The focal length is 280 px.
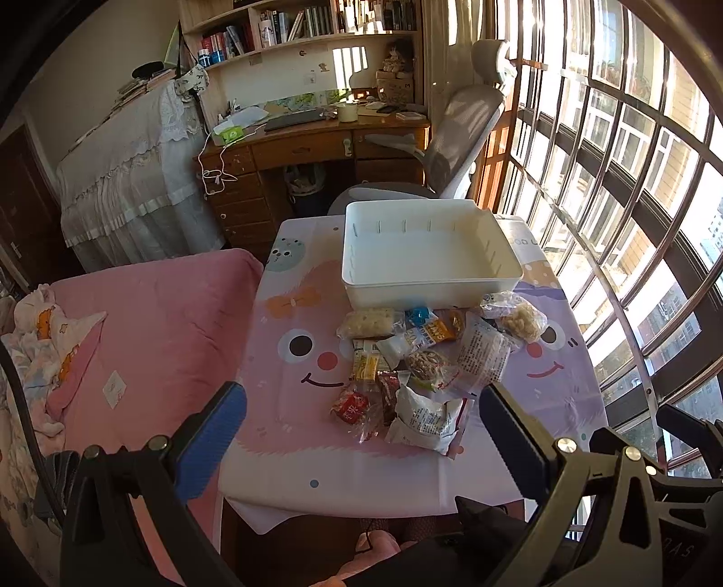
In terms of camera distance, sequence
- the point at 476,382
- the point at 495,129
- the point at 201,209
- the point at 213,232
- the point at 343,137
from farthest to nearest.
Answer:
the point at 213,232
the point at 201,209
the point at 343,137
the point at 495,129
the point at 476,382

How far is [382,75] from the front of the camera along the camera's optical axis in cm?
113.7

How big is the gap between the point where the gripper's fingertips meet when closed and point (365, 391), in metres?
0.28

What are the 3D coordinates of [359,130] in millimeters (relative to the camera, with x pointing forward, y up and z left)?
(1051, 775, 2)

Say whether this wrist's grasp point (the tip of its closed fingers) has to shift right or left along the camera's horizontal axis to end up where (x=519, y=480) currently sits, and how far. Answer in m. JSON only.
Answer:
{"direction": "right", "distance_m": 0.055}

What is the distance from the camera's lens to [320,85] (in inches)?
49.75

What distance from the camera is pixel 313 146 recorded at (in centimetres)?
111.9

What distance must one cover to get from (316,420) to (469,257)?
453 mm

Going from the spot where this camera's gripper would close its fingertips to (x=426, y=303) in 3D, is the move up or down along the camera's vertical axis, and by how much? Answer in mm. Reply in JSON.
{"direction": "up", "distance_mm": 40}

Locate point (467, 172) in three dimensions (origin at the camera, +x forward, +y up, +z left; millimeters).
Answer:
(697, 386, -311)

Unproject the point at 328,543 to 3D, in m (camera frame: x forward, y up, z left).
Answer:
(0.706, -0.833, 0.110)

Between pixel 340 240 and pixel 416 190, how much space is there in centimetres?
64.3

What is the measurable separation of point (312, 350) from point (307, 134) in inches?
41.40

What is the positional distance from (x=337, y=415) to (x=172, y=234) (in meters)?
1.60

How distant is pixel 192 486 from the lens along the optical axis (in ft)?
0.20

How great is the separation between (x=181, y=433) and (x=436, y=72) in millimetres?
1257

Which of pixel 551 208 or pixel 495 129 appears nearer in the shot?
pixel 551 208

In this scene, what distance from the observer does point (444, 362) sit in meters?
0.41

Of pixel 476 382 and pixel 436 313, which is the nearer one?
pixel 476 382

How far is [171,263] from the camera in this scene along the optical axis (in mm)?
869

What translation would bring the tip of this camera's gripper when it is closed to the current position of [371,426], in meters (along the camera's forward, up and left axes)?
(0.255, -0.142, -0.017)

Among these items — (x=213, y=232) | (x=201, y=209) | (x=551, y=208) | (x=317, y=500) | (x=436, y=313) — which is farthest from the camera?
(x=213, y=232)

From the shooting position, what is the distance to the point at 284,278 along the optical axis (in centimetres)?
58.7

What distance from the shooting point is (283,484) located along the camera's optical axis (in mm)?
338

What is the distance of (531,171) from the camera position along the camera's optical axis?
71.1 cm

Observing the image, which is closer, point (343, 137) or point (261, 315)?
point (261, 315)

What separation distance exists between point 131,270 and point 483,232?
1.30 metres
